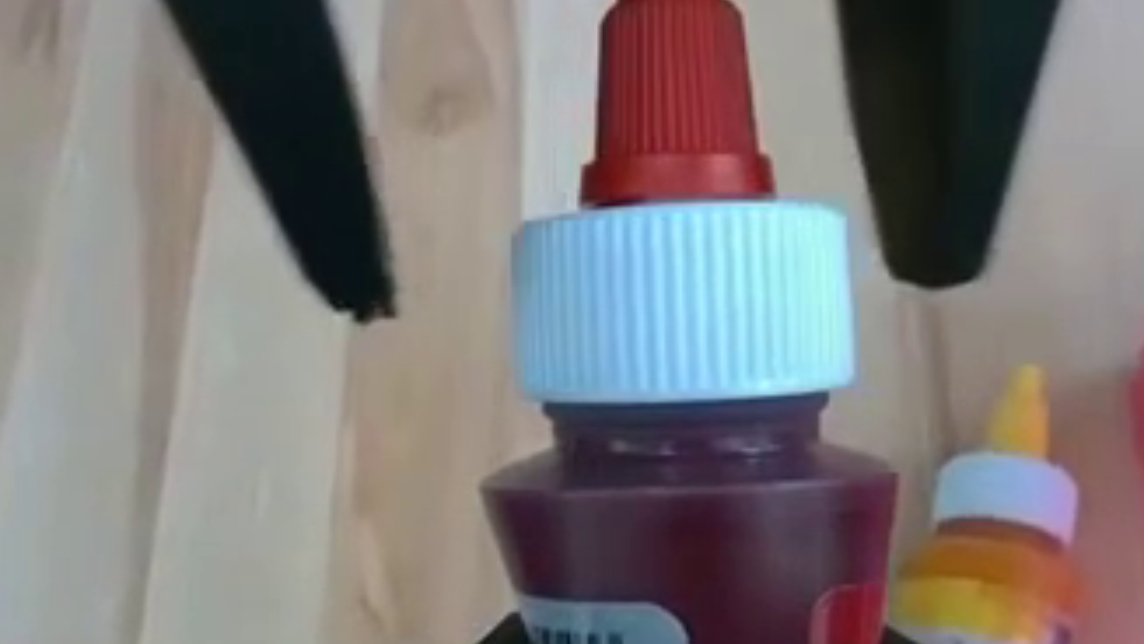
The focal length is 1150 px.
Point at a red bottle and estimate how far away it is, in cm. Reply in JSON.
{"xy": [690, 526], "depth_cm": 7.7}
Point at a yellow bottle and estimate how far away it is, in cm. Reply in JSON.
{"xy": [984, 586], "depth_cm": 21.1}
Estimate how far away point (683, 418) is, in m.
0.082
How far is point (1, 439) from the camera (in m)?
0.286
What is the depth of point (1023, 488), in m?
0.219
